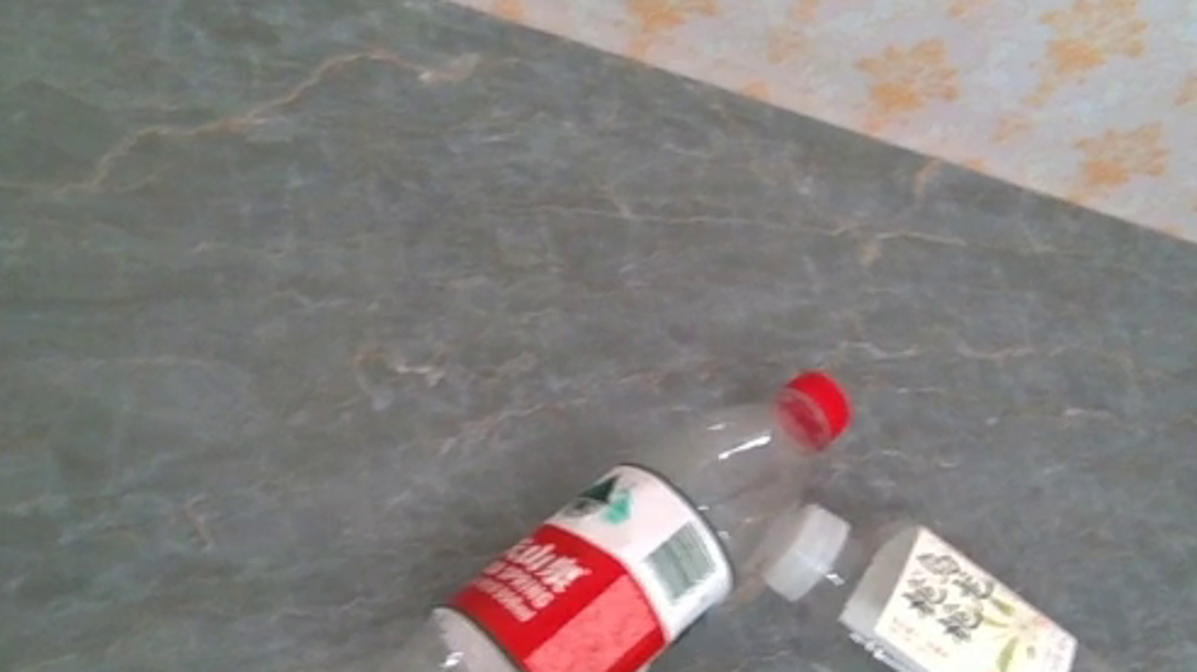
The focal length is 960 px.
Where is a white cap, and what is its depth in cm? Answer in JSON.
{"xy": [812, 537], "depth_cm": 38.4}
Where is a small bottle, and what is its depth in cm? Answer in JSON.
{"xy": [928, 612], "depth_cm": 37.9}
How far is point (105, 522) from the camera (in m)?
0.35
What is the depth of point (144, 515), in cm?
35.2
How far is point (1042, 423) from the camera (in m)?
0.50
